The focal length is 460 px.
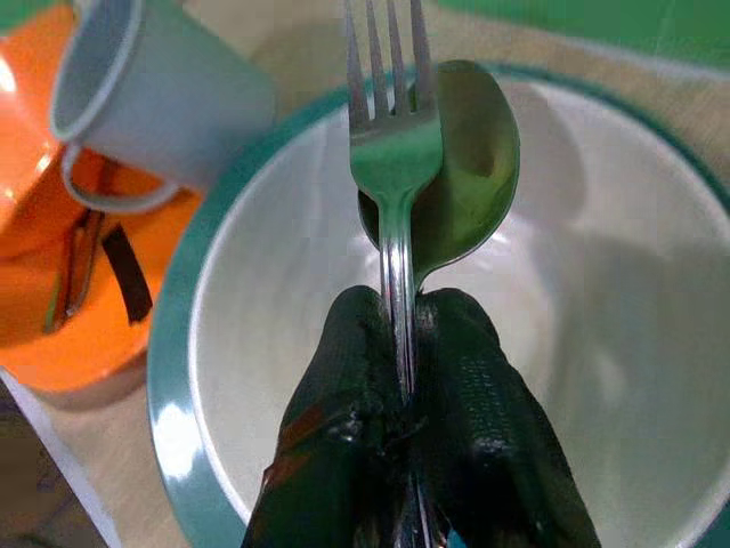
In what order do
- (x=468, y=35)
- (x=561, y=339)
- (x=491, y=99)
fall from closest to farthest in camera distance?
(x=491, y=99), (x=561, y=339), (x=468, y=35)

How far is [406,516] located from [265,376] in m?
0.094

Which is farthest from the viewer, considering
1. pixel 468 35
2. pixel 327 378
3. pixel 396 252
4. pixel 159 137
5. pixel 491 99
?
pixel 468 35

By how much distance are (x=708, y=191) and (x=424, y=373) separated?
0.086 m

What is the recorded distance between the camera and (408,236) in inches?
3.94

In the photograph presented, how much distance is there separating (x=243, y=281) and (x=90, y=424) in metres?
0.155

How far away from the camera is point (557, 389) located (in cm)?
14.8

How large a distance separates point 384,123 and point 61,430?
0.248 m

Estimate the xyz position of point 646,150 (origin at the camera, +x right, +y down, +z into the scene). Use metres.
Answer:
(0.074, -0.031, 0.120)

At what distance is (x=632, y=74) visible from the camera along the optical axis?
20.2cm

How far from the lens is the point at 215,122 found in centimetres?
20.7

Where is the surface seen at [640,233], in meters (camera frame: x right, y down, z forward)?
(0.077, -0.010, 0.127)

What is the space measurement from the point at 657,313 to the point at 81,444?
0.877 feet

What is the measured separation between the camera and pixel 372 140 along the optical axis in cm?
11.3

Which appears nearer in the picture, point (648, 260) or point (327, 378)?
point (327, 378)

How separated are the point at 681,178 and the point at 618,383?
57 mm

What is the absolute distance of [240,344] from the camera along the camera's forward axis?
15.4cm

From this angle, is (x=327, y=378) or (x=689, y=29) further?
(x=689, y=29)

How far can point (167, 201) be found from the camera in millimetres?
266

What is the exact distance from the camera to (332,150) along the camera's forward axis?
158 mm

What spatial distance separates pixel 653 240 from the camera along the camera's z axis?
123 millimetres

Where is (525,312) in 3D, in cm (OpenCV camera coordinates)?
(5.7, 1.5, 16.2)

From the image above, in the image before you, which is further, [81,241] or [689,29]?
[81,241]
